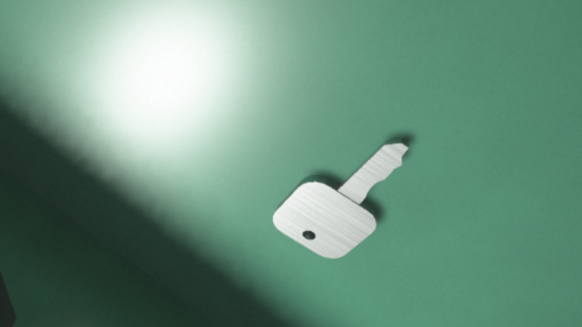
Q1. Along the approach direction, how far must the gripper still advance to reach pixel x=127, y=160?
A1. 0.077 meters.

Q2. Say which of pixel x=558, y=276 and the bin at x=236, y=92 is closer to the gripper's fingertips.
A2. The bin at x=236, y=92.

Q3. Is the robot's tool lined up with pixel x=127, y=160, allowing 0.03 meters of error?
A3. No.

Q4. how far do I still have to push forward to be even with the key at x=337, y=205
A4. 0.057 meters.

